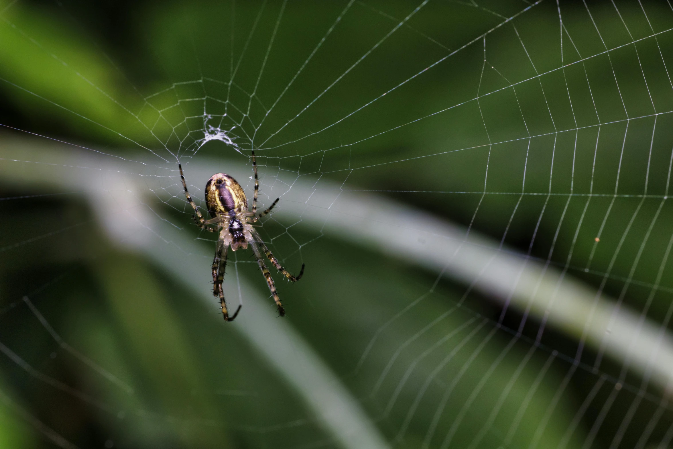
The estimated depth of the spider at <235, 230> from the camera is 2.3 inches.
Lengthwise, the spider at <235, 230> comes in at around 0.7 inches.
